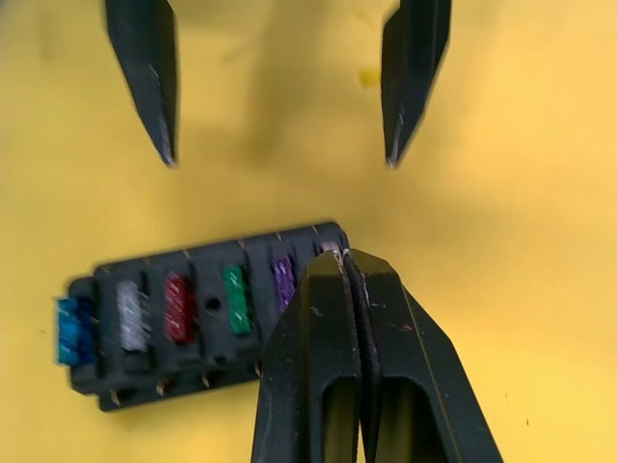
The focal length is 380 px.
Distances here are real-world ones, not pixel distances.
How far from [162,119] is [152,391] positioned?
0.085 m

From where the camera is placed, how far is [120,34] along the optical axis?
0.102m

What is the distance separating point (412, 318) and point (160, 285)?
3.20 inches

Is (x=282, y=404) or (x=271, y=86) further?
(x=271, y=86)

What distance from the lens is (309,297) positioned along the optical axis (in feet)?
0.228

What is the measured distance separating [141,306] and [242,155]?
0.072 m

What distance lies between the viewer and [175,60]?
116mm

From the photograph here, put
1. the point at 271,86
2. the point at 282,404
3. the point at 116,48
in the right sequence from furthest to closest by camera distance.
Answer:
the point at 271,86, the point at 116,48, the point at 282,404

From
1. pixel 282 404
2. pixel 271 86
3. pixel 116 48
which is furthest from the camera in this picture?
pixel 271 86

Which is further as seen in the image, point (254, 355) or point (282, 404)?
point (254, 355)

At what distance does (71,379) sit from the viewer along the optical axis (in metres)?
0.108

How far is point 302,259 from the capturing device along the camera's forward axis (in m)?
0.122

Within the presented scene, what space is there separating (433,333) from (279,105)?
0.408 feet

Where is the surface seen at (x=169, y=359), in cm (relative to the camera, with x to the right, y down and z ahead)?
(-4.1, 3.8, 10.9)

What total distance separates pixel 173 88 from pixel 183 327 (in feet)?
0.238

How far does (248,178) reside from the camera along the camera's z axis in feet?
0.497

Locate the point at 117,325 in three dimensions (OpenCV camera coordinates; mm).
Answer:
(-58, 28, 112)

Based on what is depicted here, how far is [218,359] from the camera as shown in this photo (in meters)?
0.111

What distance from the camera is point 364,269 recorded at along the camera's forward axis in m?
0.079

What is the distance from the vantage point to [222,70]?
0.166 metres

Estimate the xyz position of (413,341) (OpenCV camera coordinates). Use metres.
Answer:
(0.018, 0.019, 0.063)

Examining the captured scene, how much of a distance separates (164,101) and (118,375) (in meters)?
0.081

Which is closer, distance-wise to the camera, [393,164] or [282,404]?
[282,404]
